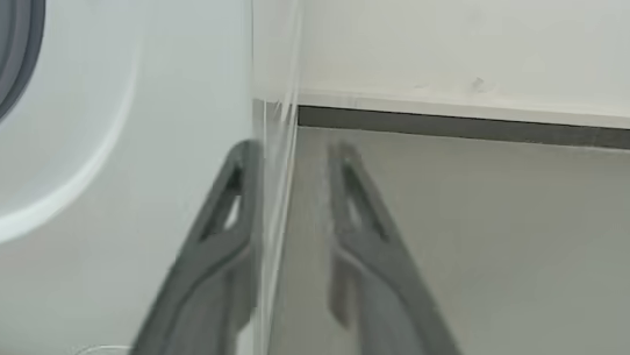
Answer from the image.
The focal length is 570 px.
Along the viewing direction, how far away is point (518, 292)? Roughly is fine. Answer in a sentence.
The picture puts point (518, 292) at a depth of 77 cm.
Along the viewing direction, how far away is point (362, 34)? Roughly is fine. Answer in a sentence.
The picture puts point (362, 34) at a depth of 96 cm.
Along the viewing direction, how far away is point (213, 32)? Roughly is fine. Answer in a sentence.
The picture puts point (213, 32) at a depth of 32 cm.
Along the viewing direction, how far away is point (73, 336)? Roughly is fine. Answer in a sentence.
The picture puts point (73, 336) at a depth of 50 cm.
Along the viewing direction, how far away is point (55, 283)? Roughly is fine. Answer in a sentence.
The picture puts point (55, 283) at a depth of 46 cm.
